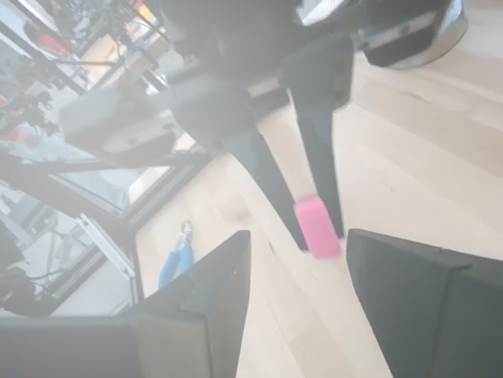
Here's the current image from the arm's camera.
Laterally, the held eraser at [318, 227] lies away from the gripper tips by 0.4 in to the right.
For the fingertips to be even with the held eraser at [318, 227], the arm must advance 1.3 in.
